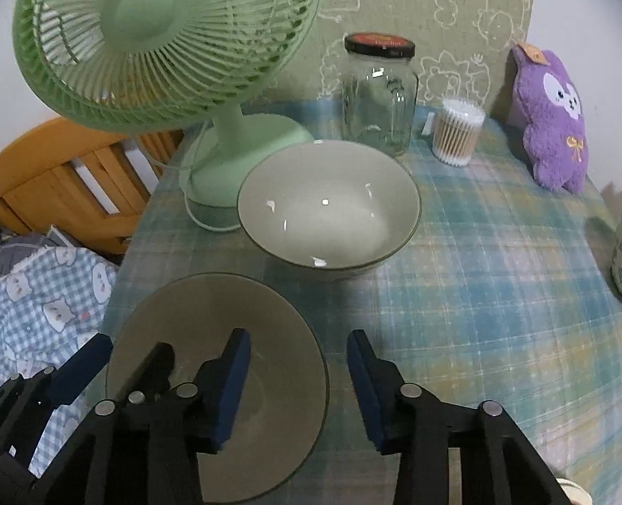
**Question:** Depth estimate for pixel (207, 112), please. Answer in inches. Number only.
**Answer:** 7.4

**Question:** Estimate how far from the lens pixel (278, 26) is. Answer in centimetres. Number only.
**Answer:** 13.4

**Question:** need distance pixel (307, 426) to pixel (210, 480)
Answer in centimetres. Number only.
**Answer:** 5.7

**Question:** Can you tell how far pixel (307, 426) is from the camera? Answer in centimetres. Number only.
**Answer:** 10.8

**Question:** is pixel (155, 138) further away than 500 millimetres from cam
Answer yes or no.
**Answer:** no

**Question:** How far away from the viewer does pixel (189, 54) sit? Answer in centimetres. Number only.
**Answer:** 12.3

